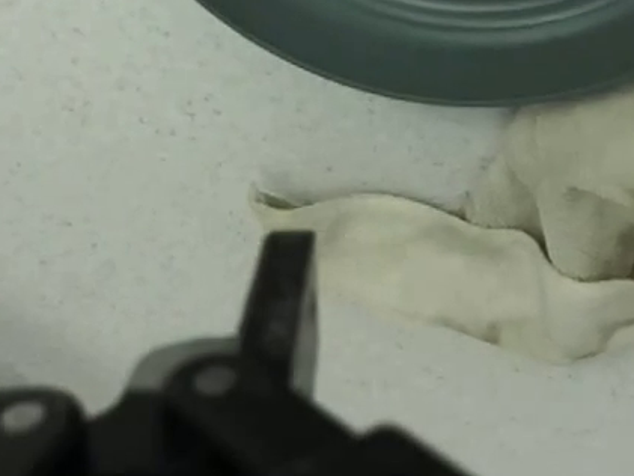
(1) I want the one farther from the camera, pixel (304, 427) or pixel (133, 65).
Solution: pixel (133, 65)
(2) Tell me which of pixel (14, 9) and pixel (86, 469) sits nearer to the lens.
Solution: pixel (86, 469)
(3) I wonder if pixel (577, 451) is further away from the camera than the white towel near (616, 222). (yes/no)
Solution: yes
(4) Estimate depth: pixel (554, 154). (Unit: centimetres) A rough figure will do.
Solution: about 40 centimeters
